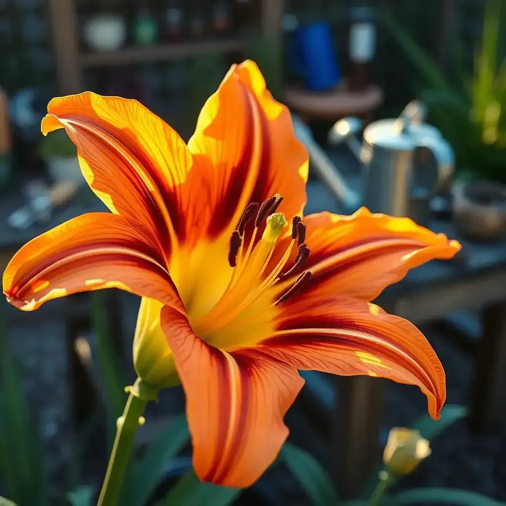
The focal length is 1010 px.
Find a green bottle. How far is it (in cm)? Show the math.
Position in the image: (145, 27)
Endpoints: (145, 6), (146, 45)
Span in pixels = √((146 − 145)² + (45 − 6)²) = 39 px
Actual span ≈ 13.9 cm
Depth = focal length × actual span ÷ span in pixels = 1010 × 13.9 ÷ 39 = 360.0 cm
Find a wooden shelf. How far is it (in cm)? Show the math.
Position in the image: (161, 53)
Endpoints: (79, 60), (249, 42)
Span in pixels = √((249 − 79)² + (60 − 42)²) = 171 px
Actual span ≈ 61.9 cm
Depth = focal length × actual span ÷ span in pixels = 1010 × 61.9 ÷ 171 = 365.6 cm
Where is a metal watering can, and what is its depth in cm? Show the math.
Position in the image: (399, 161)
Endpoints: (357, 118), (431, 197)
Span in pixels = √((431 − 357)² + (197 − 118)²) = 108 px
Actual span ≈ 21.0 cm
Depth = focal length × actual span ÷ span in pixels = 1010 × 21.0 ÷ 108 = 196.4 cm
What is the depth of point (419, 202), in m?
1.98
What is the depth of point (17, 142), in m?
2.47
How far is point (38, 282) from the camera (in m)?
1.34
